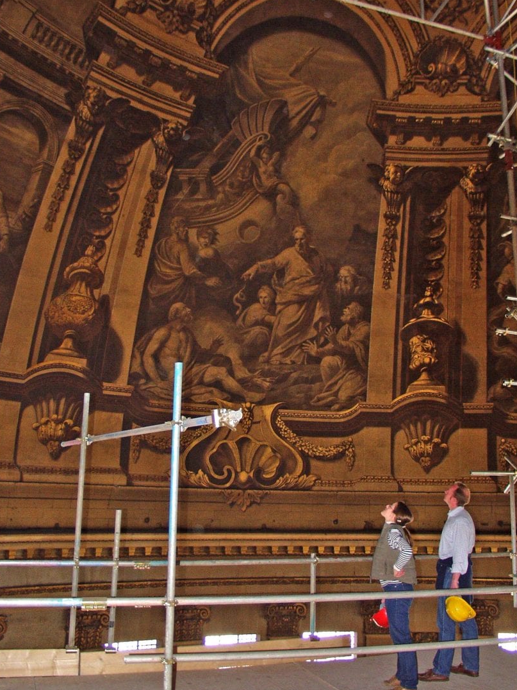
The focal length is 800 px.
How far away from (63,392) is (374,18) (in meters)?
7.32

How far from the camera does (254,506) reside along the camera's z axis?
12.3 metres

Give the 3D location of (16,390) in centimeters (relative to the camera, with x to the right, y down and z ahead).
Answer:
(-327, 62, 1085)

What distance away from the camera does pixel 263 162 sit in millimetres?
12696

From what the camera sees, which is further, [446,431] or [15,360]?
[446,431]

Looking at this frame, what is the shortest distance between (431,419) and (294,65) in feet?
19.8

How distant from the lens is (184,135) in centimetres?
1203

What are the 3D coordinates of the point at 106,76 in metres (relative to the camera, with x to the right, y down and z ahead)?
(-2.13, -3.75, 11.11)

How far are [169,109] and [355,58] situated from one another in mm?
3173

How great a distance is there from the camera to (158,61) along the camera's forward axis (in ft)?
37.1

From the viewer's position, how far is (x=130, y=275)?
1192cm

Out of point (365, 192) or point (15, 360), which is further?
point (365, 192)

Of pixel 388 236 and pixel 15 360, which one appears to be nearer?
pixel 15 360

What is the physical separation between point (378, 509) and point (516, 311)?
455cm

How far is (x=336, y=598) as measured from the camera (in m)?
5.42

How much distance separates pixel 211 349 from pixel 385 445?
3.19 metres

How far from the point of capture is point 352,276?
13098mm

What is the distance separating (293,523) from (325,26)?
7.69 m

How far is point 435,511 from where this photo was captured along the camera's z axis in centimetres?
1284

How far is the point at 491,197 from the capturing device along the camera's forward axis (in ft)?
43.2

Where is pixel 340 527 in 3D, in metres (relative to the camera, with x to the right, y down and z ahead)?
(1.27, 2.81, 12.50)
